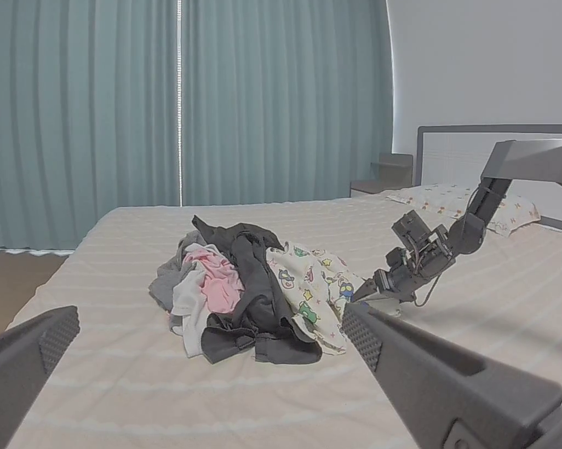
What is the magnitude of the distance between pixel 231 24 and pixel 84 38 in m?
0.965

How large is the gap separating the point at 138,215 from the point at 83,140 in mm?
719

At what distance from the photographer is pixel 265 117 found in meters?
1.772

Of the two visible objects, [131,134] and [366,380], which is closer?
[366,380]

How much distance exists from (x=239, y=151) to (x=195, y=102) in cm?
42.5

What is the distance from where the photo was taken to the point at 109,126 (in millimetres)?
1426

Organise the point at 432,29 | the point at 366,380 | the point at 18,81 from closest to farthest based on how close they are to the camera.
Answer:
the point at 366,380
the point at 18,81
the point at 432,29

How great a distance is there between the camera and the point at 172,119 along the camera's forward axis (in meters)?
1.548

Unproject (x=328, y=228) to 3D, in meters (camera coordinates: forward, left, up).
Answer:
(1.198, -0.195, -0.017)

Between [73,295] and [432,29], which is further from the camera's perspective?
[432,29]

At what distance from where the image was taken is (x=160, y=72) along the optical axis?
4.714 feet

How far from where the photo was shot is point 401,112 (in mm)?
2046

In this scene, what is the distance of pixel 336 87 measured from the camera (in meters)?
1.907

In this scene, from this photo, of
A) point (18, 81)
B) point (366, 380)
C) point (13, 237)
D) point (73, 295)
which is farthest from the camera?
point (13, 237)

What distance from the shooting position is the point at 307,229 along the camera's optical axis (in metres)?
1.166

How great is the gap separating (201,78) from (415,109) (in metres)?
1.513

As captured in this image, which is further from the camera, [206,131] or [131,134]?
[206,131]

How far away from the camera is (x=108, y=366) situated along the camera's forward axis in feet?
1.268

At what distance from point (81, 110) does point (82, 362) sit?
5.214 feet

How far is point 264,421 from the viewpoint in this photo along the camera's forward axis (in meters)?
0.348

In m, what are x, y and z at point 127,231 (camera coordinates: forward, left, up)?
(1.005, 0.592, -0.046)

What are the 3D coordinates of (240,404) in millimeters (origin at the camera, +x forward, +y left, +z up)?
(372, 45, -255)

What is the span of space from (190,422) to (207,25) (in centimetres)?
191.0
